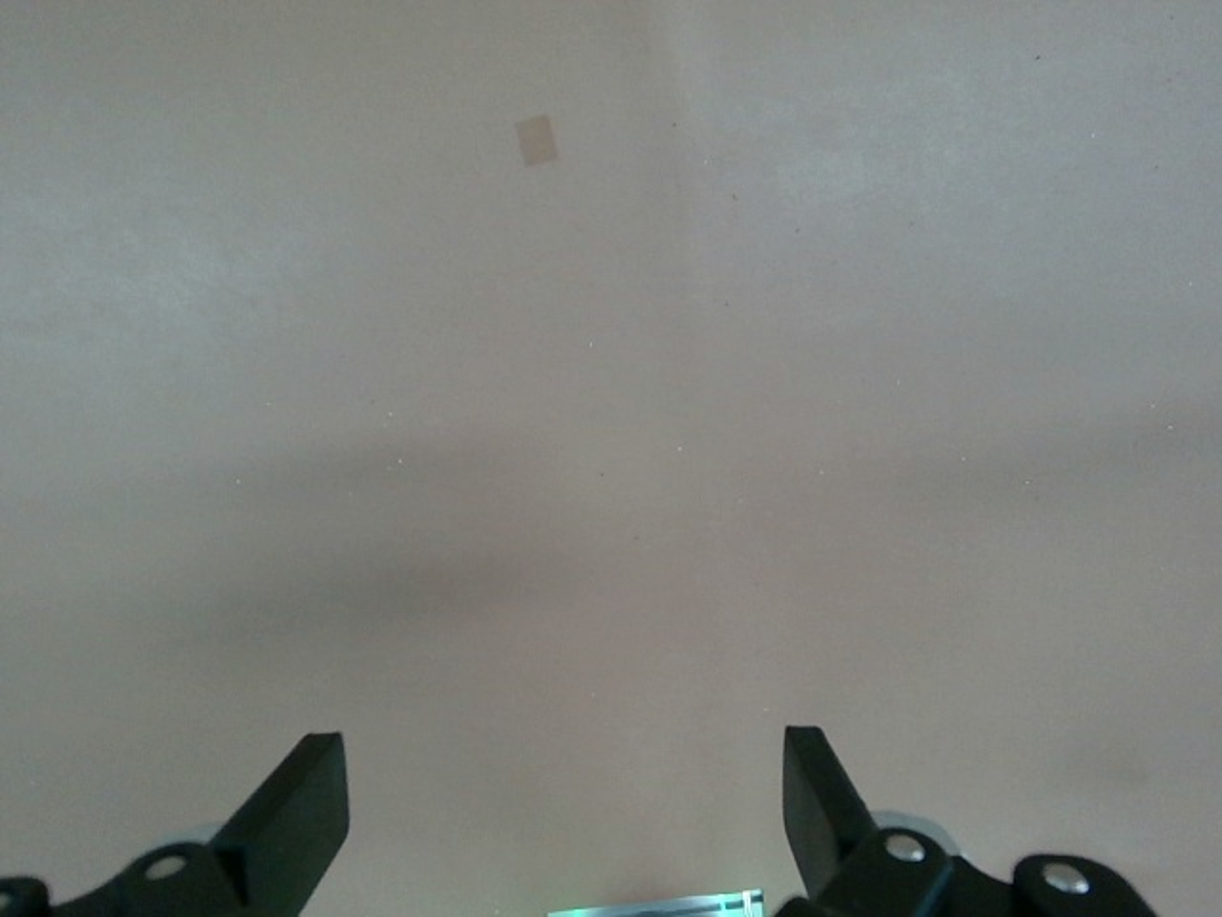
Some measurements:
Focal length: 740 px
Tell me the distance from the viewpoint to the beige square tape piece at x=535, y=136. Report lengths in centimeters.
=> 50.6 cm
